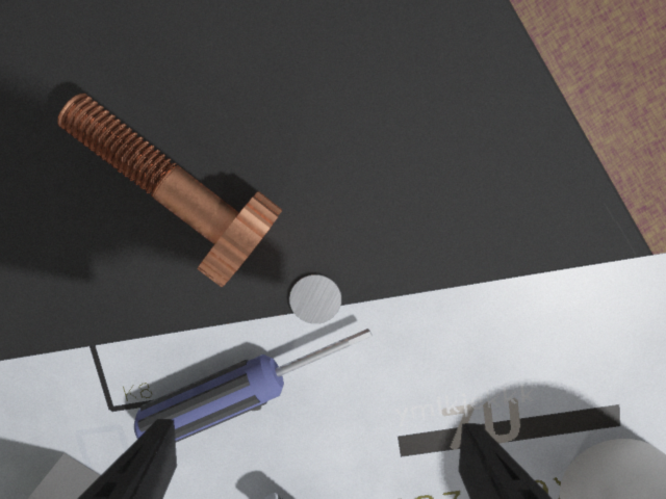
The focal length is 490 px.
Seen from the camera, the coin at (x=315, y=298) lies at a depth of 21.2 cm.
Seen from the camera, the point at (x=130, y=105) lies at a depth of 19.4 cm.
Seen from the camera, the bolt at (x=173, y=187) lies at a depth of 17.5 cm.
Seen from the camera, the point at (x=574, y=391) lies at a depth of 22.8 cm.
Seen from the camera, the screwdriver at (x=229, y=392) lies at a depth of 20.3 cm.
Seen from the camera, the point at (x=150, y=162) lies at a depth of 17.6 cm.
